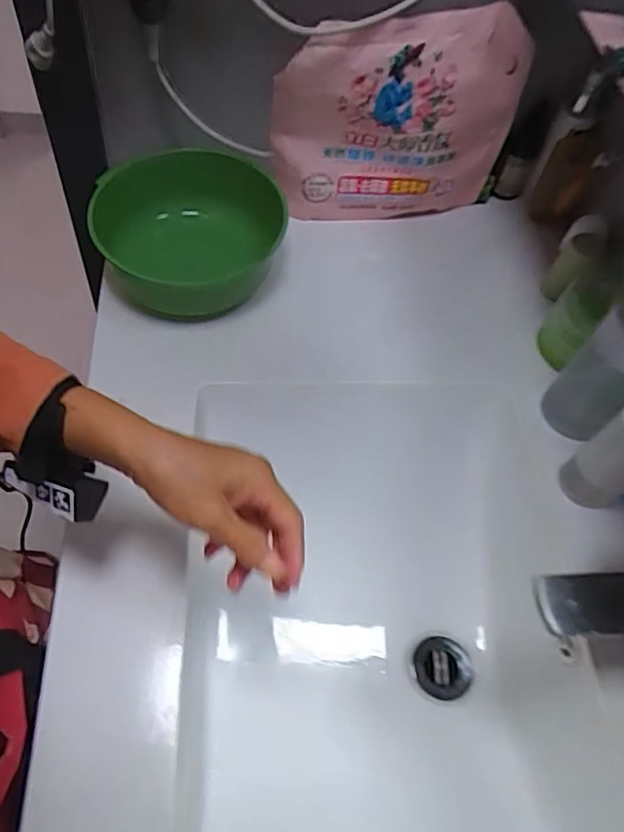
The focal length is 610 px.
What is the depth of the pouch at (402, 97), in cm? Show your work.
Edge pixels: (271, 99), (520, 99)
True size ≈ 26.0 cm
Size in pixels = 520 − 271 = 249 px
Depth = focal length × true size ÷ size in pixels = 610 × 26.0 ÷ 249 = 63.7 cm
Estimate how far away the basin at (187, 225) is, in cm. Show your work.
Edge pixels: (87, 227), (287, 227)
True size ≈ 21.7 cm
Size in pixels = 287 − 87 = 200 px
Depth = focal length × true size ÷ size in pixels = 610 × 21.7 ÷ 200 = 66.2 cm
